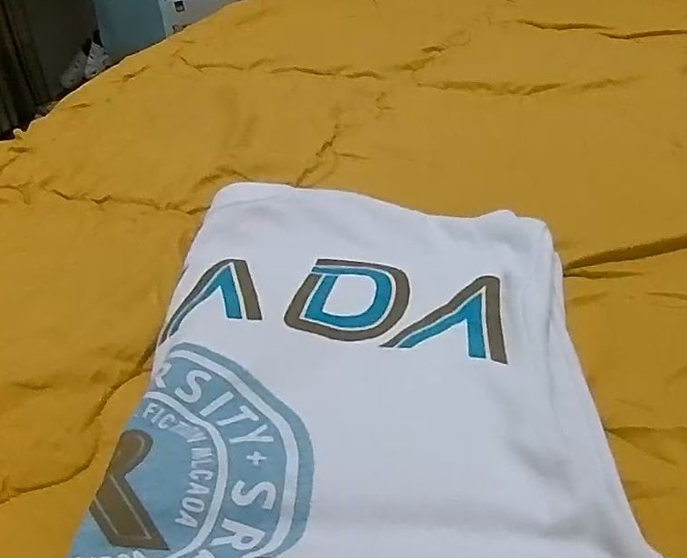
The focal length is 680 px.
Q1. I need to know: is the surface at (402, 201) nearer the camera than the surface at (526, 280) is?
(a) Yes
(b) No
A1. (b)

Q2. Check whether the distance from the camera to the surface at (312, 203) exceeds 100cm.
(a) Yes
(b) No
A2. (b)

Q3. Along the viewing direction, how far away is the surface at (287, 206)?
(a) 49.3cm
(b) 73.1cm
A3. (a)

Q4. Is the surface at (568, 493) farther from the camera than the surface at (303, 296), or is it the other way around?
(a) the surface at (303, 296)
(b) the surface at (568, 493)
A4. (a)

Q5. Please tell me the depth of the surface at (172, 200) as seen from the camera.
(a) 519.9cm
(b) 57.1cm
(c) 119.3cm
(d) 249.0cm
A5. (b)

